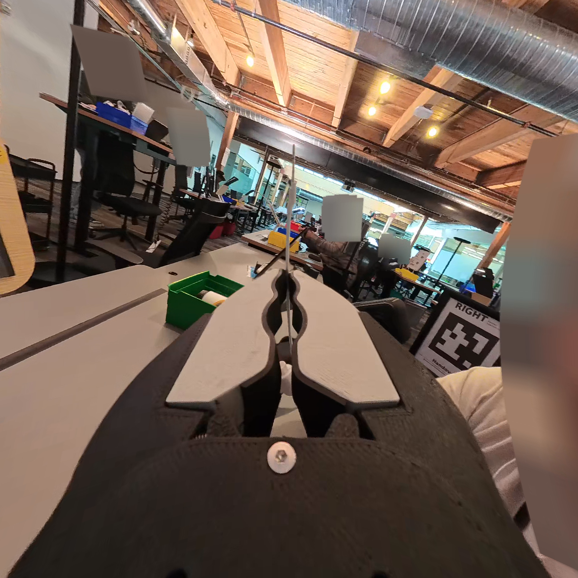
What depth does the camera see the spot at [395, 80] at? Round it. Approximately 3.75 meters.
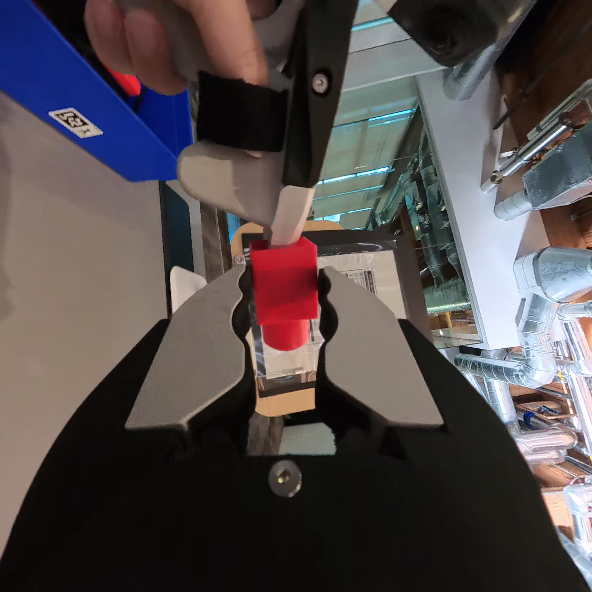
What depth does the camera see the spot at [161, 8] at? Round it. Approximately 0.10 meters.
